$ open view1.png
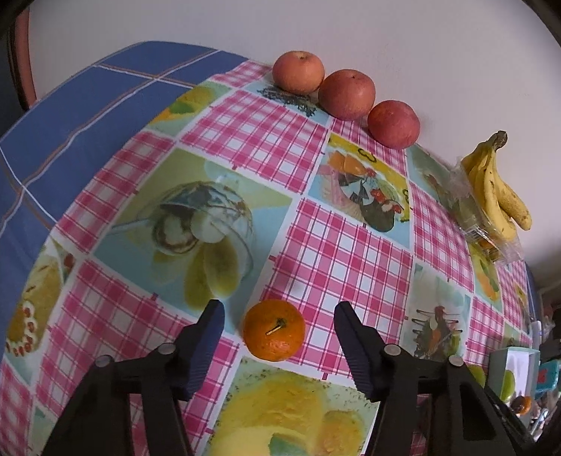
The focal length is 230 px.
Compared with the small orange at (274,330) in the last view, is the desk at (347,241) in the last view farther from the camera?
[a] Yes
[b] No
a
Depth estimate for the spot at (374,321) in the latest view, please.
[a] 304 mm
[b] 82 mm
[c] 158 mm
c
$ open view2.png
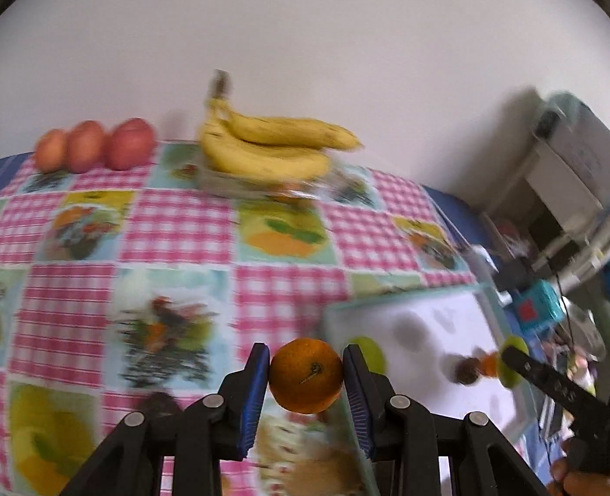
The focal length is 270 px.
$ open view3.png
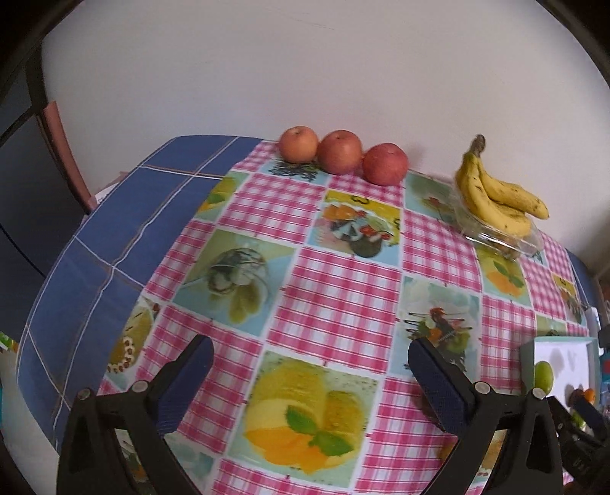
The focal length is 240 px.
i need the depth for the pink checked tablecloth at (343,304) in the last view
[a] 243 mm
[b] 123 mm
a
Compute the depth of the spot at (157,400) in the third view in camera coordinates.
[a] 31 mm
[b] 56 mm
b
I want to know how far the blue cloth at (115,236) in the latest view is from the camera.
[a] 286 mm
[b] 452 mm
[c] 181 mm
a
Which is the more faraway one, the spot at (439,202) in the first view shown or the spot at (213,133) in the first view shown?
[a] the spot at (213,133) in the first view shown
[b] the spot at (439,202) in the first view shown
b
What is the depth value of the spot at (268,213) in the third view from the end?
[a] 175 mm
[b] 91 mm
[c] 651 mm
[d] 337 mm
a
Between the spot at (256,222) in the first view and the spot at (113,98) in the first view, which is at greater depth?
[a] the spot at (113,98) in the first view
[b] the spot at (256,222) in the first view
a
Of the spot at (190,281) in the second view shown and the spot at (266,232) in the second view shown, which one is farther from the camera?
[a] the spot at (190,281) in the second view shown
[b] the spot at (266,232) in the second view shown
b
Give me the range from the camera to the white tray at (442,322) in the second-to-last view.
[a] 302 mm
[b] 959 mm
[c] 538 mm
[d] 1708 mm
a
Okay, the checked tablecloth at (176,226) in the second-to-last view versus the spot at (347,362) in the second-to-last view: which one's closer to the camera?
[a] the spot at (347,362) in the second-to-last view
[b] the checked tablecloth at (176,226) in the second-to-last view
a
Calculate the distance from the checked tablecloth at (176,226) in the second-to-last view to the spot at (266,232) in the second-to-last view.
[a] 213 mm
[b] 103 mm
b
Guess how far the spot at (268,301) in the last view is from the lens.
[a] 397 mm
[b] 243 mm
b
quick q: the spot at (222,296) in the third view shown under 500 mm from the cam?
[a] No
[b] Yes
b
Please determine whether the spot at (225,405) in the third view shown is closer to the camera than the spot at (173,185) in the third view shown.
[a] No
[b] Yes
b
